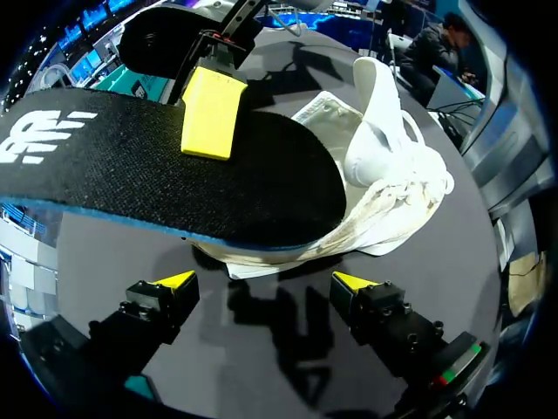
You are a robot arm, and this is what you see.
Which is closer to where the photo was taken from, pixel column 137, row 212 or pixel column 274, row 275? That's pixel column 137, row 212.
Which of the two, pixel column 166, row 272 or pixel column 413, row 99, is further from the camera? Pixel column 413, row 99.
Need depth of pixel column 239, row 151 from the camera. I'd estimate 7.6cm.
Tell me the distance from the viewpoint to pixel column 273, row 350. Depth: 14.5cm.
